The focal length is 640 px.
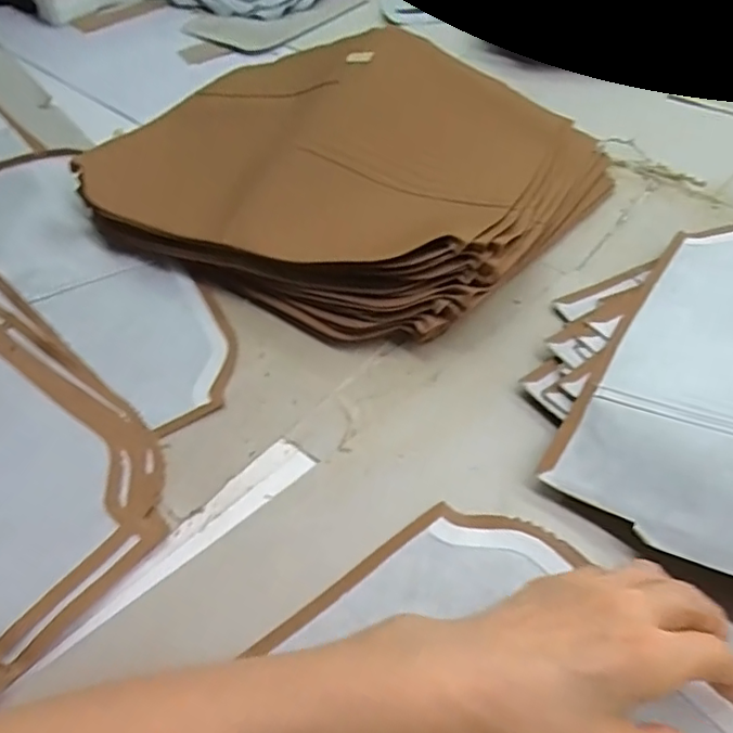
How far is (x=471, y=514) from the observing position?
0.38 meters

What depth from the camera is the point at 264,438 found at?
435mm

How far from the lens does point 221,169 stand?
1.886 feet

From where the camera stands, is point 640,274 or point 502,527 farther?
point 640,274

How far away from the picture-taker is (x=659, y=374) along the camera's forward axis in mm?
418

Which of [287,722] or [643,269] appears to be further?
[643,269]

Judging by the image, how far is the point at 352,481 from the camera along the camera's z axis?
40.2 cm

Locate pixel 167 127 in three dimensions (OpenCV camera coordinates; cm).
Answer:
(-21.0, -25.3, 67.2)

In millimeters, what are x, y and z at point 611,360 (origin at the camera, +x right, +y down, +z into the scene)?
(167, -4, 435)

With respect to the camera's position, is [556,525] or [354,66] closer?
[556,525]

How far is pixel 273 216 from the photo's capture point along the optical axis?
0.53 metres

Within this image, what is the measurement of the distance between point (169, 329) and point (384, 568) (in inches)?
10.48

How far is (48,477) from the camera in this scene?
1.316ft

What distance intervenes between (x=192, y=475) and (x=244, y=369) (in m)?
0.10

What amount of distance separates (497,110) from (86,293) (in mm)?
412

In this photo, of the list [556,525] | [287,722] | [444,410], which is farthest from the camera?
[444,410]

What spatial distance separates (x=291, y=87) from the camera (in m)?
0.66

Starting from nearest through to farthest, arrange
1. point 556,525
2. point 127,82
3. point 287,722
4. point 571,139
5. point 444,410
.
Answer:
point 287,722, point 556,525, point 444,410, point 571,139, point 127,82

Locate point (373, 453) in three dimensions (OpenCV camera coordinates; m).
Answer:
(0.005, 0.057, 0.417)

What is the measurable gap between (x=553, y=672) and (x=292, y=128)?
0.52 metres

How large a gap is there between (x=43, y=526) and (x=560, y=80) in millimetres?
682

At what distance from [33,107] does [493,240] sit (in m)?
0.66

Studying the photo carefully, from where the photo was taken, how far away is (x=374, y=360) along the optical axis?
480mm
